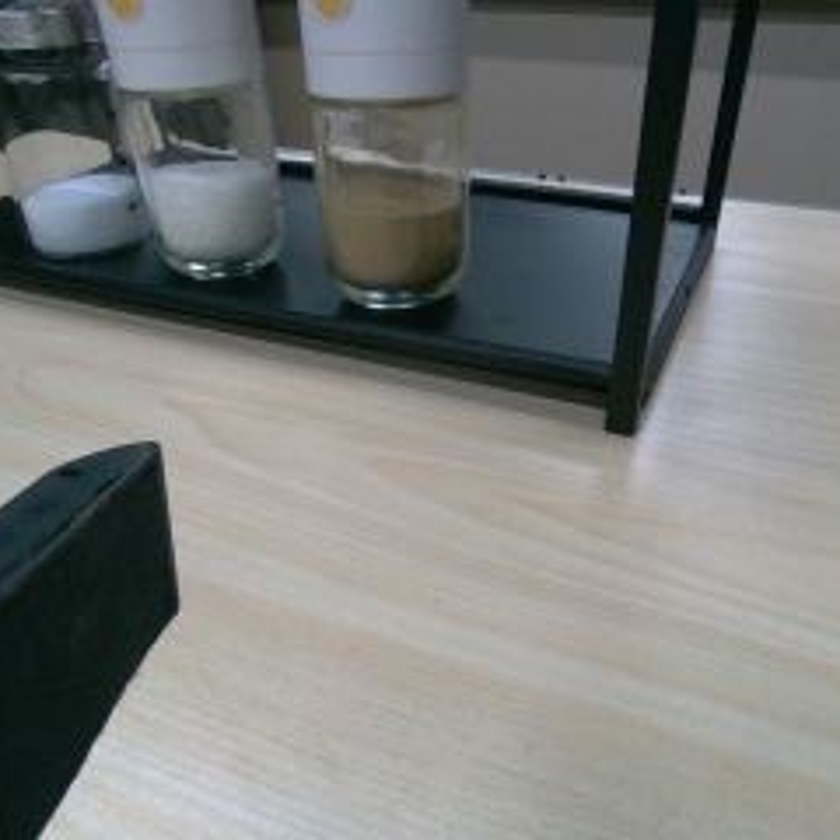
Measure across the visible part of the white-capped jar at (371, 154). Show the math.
Actual size ~ 5.4 cm
Edge pixels: (316, 154), (463, 154)
Size in pixels = 463 - 316 = 147 px
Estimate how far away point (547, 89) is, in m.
1.601
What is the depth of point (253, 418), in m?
0.264
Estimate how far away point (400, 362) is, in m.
0.299
